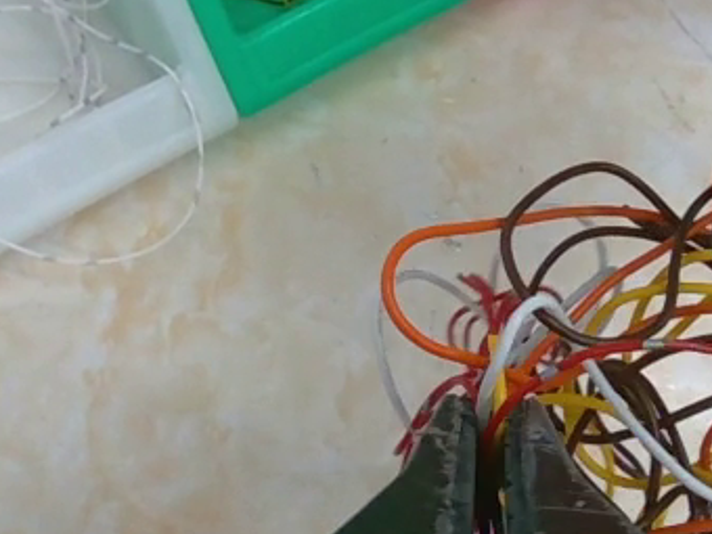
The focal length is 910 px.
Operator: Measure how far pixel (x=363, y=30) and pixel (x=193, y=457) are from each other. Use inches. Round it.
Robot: 7 in
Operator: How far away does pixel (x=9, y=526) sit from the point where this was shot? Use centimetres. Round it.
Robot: 33 cm
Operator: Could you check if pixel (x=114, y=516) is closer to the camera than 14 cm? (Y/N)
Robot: N
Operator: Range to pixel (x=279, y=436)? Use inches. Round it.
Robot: 14 in
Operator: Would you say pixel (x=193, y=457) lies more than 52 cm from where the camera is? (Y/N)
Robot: N
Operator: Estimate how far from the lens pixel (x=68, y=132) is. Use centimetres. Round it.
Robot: 34 cm
